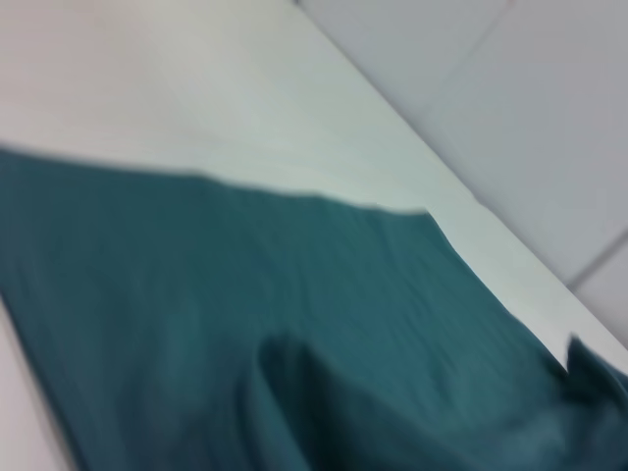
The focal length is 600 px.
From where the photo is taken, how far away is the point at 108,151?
419 mm

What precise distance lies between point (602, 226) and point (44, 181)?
799 millimetres

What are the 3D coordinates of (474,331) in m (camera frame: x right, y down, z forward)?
(0.155, 0.085, 0.559)

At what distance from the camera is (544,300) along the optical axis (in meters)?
0.79

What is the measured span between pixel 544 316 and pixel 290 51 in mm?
548

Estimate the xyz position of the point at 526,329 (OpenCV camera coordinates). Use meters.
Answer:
(0.233, 0.096, 0.642)

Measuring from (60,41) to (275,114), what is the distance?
25.4cm

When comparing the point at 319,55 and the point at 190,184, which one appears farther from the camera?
the point at 319,55

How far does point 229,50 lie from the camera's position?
75.5 cm

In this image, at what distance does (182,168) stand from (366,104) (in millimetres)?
600

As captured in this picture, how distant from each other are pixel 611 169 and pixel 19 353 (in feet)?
2.82

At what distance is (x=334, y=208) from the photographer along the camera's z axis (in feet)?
1.92

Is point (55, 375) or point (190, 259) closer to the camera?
point (55, 375)

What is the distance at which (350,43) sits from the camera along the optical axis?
3.891ft

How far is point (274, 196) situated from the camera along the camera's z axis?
1.725 feet

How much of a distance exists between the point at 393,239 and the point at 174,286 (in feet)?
1.02

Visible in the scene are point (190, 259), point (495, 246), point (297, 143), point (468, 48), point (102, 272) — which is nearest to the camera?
point (102, 272)

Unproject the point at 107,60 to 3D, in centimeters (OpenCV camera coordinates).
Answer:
(-17.4, -15.6, 52.4)

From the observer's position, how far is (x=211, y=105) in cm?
59.1

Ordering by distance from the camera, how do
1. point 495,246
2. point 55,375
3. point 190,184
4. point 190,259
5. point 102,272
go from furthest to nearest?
1. point 495,246
2. point 190,184
3. point 190,259
4. point 102,272
5. point 55,375

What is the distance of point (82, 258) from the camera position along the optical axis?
32.3 cm

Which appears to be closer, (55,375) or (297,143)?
(55,375)

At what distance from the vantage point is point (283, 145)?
0.63m
